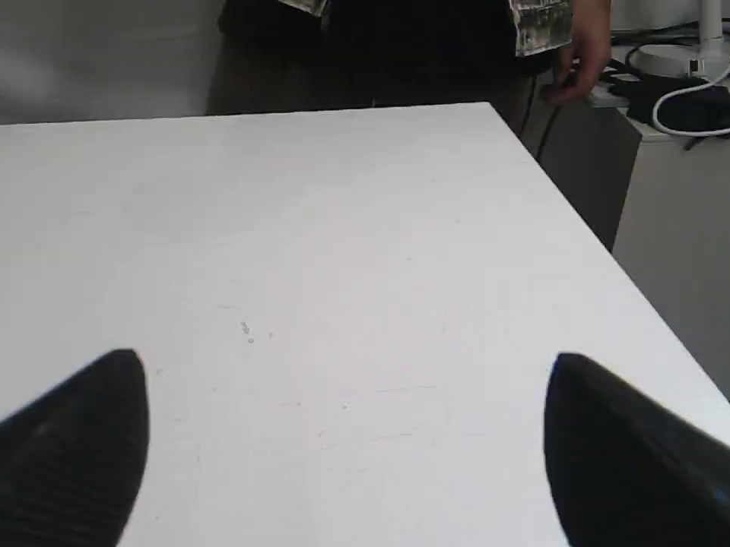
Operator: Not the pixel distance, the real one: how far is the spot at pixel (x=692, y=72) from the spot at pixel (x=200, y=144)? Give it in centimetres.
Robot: ~65 cm
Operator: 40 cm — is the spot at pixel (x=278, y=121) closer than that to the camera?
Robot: nope
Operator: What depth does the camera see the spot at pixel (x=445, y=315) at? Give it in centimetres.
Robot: ~43 cm
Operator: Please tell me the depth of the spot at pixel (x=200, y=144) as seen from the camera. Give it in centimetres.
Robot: ~61 cm
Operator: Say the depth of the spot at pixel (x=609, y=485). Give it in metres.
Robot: ~0.10 m
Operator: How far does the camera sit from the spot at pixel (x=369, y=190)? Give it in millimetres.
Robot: ~550 mm
